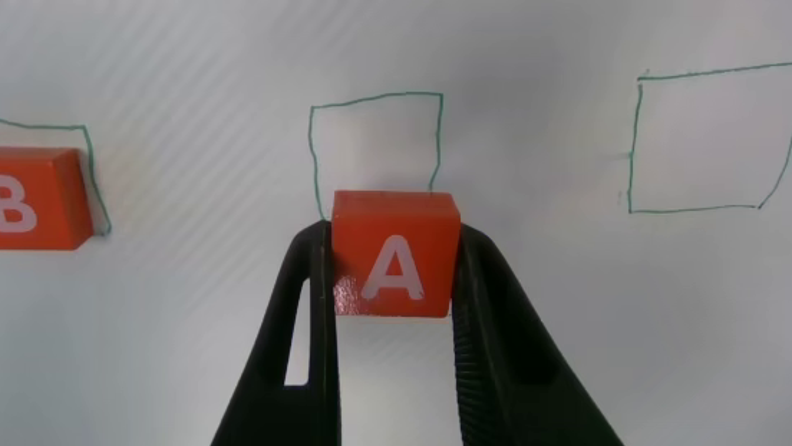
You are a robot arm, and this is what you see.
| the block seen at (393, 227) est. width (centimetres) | 2.9 |
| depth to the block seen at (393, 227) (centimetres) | 10.6 |
